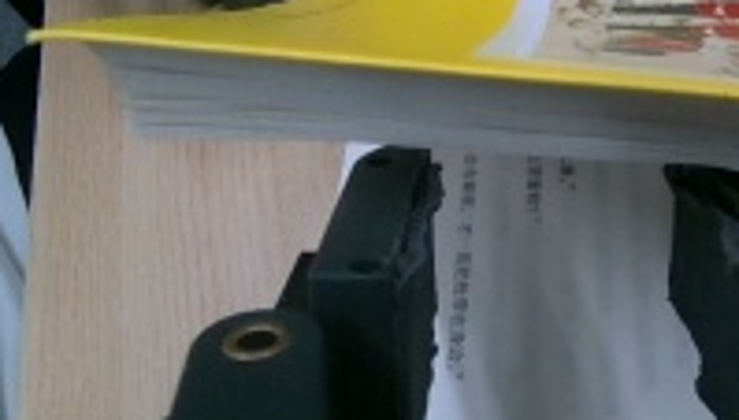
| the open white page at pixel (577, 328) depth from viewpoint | 15 centimetres. |
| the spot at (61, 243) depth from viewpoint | 19 centimetres. |
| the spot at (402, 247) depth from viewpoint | 8 centimetres. |
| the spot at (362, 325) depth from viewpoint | 7 centimetres. |
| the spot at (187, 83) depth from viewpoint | 10 centimetres. |
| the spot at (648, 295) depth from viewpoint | 15 centimetres. |
